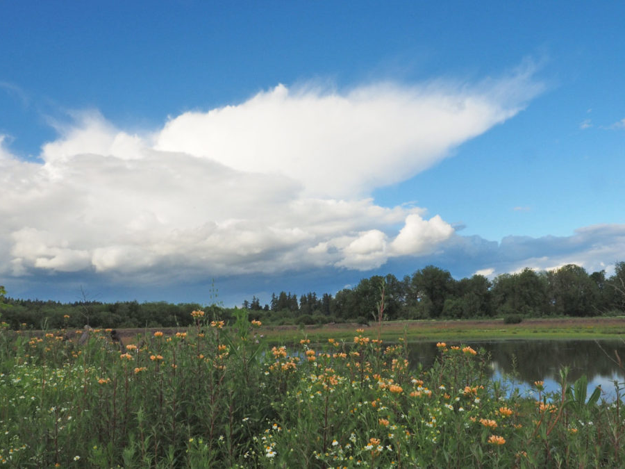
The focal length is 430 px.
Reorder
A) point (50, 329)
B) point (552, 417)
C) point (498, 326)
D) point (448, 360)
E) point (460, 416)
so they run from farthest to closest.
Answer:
1. point (498, 326)
2. point (50, 329)
3. point (448, 360)
4. point (552, 417)
5. point (460, 416)

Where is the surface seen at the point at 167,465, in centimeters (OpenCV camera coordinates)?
(-112, 179, 337)

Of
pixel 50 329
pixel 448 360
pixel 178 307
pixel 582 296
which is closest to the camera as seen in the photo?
pixel 448 360

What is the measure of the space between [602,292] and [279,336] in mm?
86216

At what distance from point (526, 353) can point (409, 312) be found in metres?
52.5

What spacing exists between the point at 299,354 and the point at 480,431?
231 cm

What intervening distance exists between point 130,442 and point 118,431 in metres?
0.45

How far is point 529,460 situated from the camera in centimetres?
225

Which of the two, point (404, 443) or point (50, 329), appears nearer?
point (404, 443)

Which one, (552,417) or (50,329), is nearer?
(552,417)

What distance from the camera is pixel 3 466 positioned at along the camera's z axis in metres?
4.06

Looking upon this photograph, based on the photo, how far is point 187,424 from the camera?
12.6ft

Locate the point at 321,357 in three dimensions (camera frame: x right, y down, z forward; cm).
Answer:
(11, 134, 466)

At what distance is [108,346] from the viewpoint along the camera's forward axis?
659 centimetres

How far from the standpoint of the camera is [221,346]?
15.4 feet

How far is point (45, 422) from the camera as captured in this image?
3.69 meters

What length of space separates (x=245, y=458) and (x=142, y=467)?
809mm

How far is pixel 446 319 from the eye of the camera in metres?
63.6

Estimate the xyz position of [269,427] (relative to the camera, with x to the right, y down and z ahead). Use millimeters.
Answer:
(-395, 1787, 3985)

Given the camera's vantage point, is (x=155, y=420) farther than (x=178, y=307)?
No

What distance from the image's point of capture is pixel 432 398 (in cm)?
375

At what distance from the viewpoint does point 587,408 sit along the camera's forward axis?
3648 millimetres

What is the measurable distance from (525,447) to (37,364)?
32.8ft
